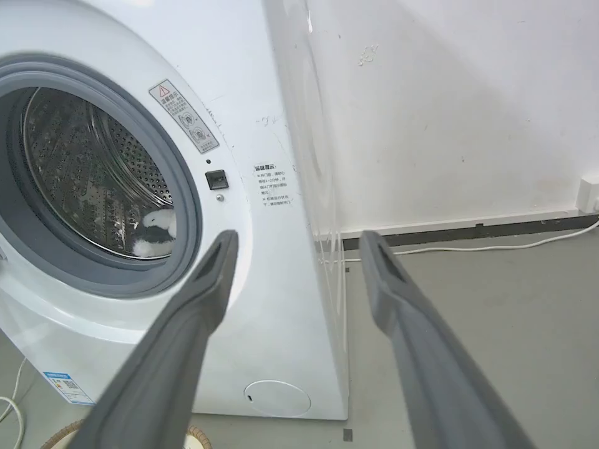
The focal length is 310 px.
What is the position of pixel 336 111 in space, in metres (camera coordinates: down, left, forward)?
(-0.295, -0.094, 0.787)

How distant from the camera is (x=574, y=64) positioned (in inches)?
26.34

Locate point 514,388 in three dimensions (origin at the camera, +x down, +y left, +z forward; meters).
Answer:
(0.294, -0.384, 0.543)

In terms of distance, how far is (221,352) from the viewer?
0.468 meters

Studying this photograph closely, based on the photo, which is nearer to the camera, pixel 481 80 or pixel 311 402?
pixel 311 402

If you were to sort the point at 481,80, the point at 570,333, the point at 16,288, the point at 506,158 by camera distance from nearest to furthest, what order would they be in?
the point at 16,288
the point at 570,333
the point at 481,80
the point at 506,158

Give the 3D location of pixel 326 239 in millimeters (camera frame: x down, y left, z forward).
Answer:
(23, -42, 484)

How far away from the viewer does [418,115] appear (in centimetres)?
76.3

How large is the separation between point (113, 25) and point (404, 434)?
679 mm

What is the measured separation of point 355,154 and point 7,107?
0.710 metres

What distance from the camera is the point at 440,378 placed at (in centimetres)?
6.6

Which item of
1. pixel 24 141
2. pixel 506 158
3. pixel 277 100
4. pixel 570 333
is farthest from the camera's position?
pixel 506 158

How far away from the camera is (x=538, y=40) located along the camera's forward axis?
656mm

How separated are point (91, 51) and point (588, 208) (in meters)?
1.099

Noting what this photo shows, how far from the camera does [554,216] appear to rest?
827mm

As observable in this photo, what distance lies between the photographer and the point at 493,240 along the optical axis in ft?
2.872

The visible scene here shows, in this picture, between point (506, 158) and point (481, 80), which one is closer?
point (481, 80)

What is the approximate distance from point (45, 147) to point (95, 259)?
0.652 feet

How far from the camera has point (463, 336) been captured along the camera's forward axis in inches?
25.48

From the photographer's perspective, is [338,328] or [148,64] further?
[338,328]

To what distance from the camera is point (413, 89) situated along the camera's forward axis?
2.415ft

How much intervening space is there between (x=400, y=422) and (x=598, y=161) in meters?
0.804

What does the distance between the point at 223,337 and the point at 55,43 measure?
408 millimetres
